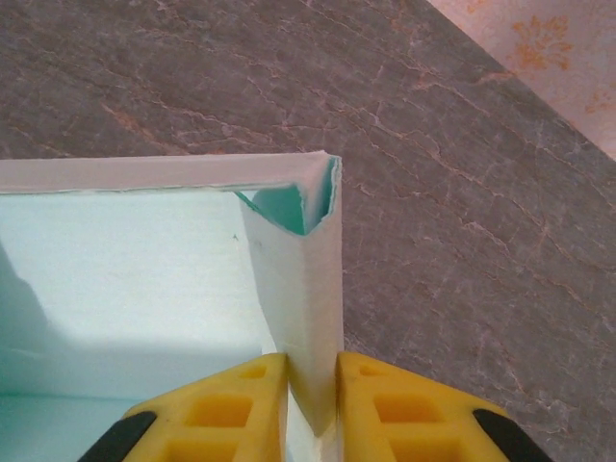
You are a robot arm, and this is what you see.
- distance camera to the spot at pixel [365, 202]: 302 millimetres.
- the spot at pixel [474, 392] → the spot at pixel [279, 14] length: 362 millimetres.
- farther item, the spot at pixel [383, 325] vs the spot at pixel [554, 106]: The spot at pixel [554, 106].
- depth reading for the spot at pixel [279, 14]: 355 millimetres.
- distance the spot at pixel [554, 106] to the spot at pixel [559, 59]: 44 millimetres.
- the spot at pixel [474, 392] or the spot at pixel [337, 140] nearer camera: The spot at pixel [474, 392].
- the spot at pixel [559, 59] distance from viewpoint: 325 millimetres.
